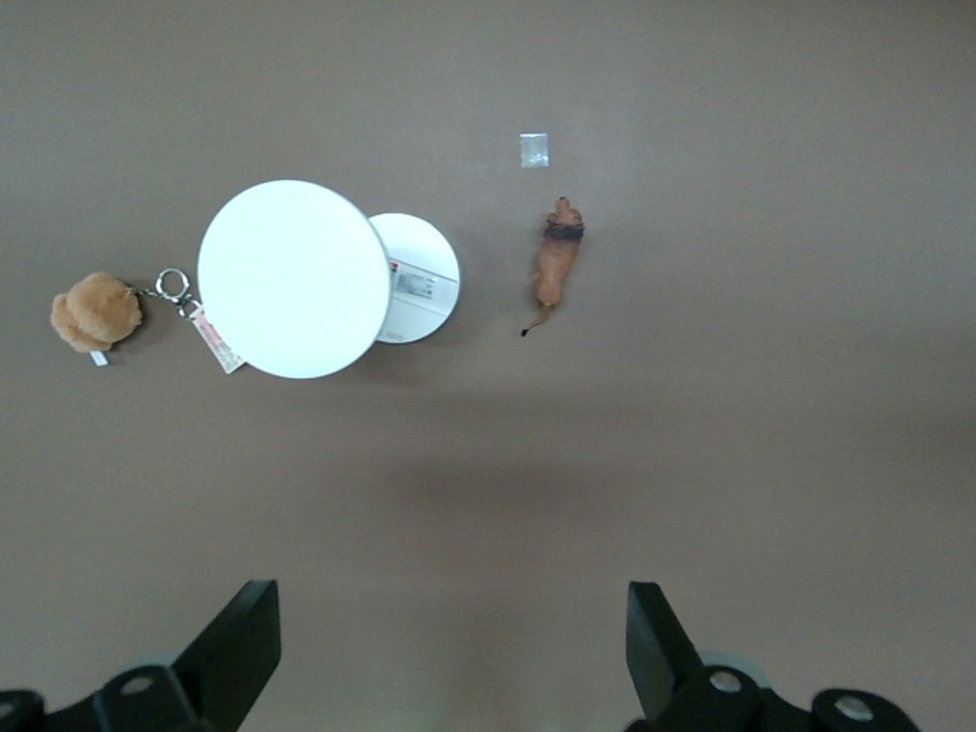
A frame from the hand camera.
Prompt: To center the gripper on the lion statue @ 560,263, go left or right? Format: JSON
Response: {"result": "right"}

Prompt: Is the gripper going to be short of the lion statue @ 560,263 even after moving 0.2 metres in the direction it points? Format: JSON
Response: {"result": true}

